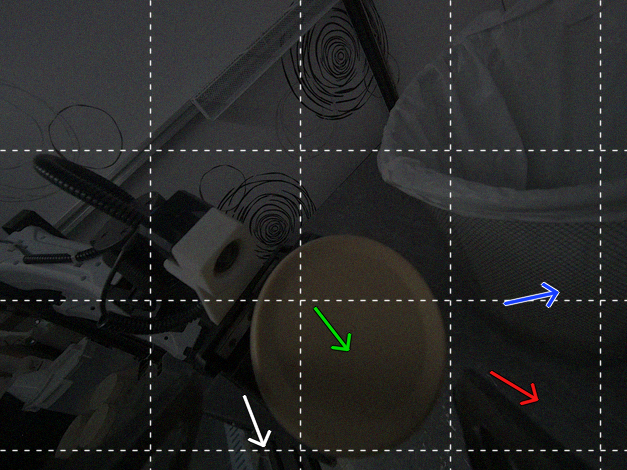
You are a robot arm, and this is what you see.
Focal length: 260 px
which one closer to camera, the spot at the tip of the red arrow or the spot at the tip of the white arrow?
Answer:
the spot at the tip of the red arrow
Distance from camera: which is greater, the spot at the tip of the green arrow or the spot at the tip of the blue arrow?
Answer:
the spot at the tip of the blue arrow
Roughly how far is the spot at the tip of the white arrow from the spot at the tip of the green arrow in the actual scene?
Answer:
18.1 inches
